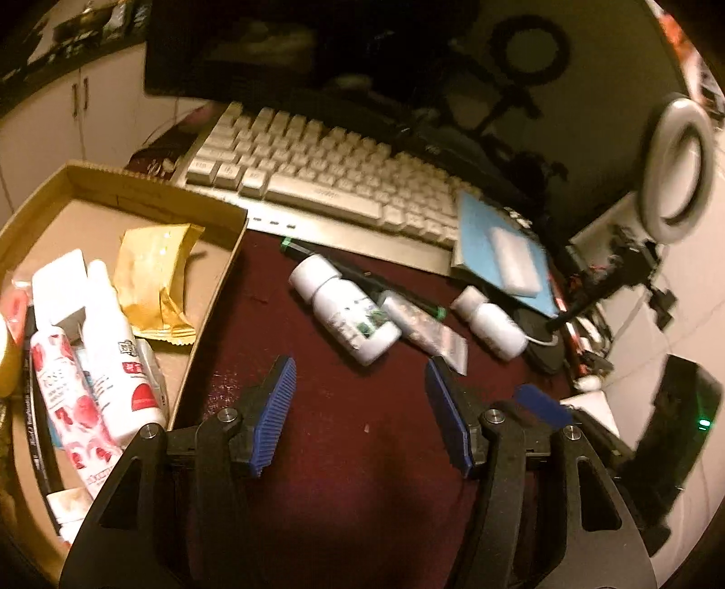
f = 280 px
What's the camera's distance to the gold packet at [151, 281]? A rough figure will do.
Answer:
The gold packet at [151, 281] lies at roughly 0.12 m from the camera.
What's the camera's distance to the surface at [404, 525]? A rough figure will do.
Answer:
The surface at [404, 525] lies at roughly 0.13 m from the camera.
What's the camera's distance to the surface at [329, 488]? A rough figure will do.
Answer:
The surface at [329, 488] lies at roughly 0.13 m from the camera.
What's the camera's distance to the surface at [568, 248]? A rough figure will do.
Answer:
The surface at [568, 248] lies at roughly 0.34 m from the camera.
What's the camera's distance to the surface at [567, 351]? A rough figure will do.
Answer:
The surface at [567, 351] lies at roughly 0.30 m from the camera.
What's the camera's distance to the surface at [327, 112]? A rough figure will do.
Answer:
The surface at [327, 112] lies at roughly 0.26 m from the camera.
